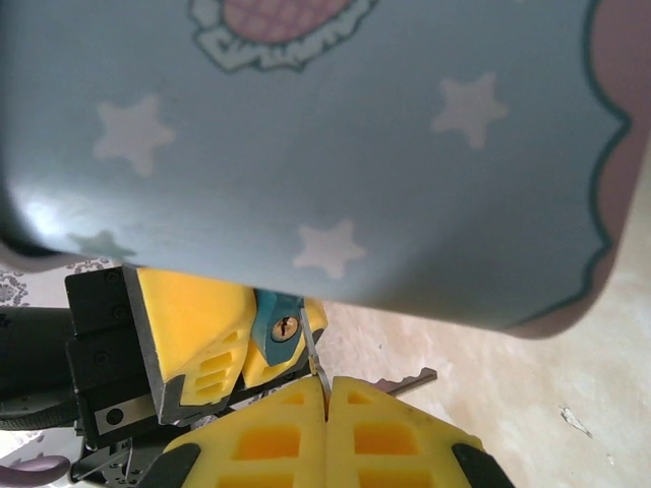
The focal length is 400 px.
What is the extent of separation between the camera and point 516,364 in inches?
6.23

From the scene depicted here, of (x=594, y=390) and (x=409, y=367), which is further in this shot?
(x=409, y=367)

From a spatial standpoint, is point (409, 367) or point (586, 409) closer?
point (586, 409)

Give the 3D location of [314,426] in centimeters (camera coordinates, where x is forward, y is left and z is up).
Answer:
(6.9, 0.2, -3.1)

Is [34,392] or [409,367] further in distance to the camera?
[409,367]

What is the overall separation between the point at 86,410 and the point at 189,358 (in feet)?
0.255

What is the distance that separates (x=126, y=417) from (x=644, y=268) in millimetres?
184

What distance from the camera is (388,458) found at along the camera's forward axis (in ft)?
0.197

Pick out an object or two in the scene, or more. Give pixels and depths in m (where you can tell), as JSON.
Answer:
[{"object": "padlock", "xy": [272, 328], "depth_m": 0.114}, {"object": "key", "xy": [311, 357]}, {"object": "tin", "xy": [305, 132]}]

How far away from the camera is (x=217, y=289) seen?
108 millimetres

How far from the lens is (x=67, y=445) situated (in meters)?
0.267

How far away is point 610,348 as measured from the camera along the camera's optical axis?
0.382 feet

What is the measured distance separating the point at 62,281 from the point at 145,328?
696mm

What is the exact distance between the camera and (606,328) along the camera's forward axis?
11.7cm

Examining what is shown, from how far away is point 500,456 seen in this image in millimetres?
178

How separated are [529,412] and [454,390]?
57mm

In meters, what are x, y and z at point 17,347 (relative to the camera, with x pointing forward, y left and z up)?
(0.202, 0.157, -0.050)

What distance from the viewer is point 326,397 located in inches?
3.19
